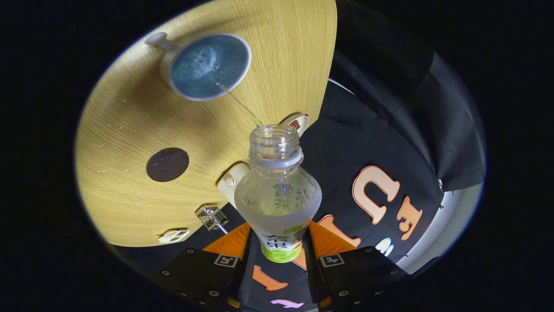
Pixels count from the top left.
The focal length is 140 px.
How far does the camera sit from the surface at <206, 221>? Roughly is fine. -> 44cm
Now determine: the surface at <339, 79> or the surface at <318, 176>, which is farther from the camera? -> The surface at <339, 79>
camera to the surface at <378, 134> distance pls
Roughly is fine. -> 77cm
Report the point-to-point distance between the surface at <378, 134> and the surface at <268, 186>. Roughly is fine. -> 97cm
